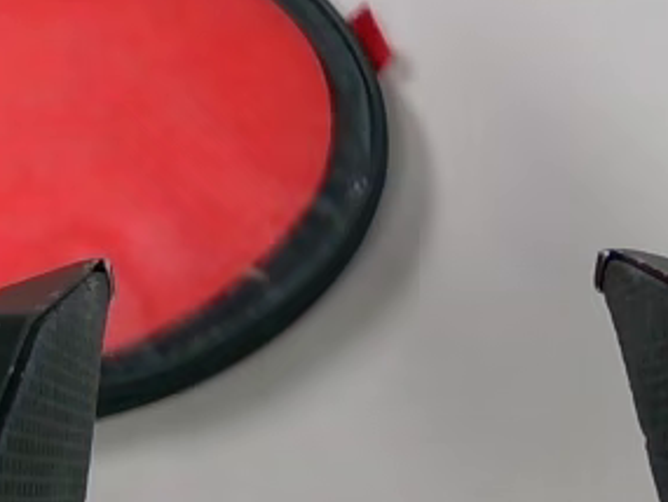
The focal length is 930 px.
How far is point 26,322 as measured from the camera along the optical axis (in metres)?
0.076

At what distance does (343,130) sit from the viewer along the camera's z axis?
0.285 m

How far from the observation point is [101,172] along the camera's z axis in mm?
275

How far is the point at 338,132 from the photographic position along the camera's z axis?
28.5cm

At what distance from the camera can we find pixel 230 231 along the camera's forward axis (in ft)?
0.878

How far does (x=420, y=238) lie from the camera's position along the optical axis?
0.911 ft

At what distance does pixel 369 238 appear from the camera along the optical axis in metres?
0.278

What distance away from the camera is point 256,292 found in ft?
0.843
